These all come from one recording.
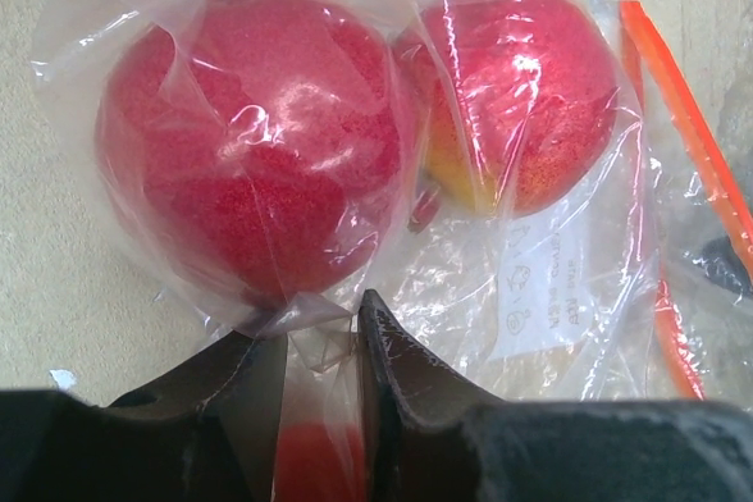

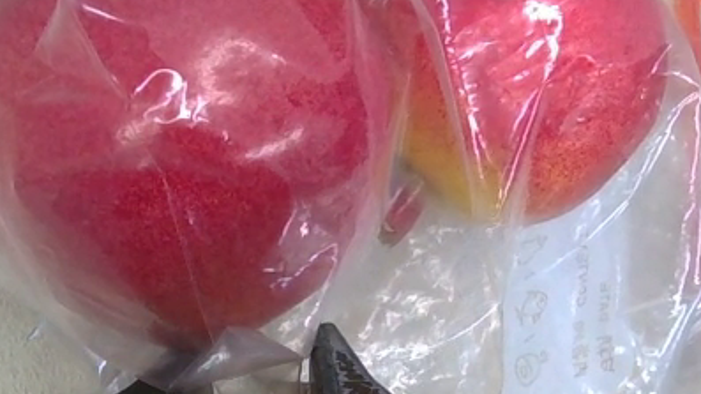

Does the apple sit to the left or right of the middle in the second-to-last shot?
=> Left
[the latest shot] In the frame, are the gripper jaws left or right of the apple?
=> Right
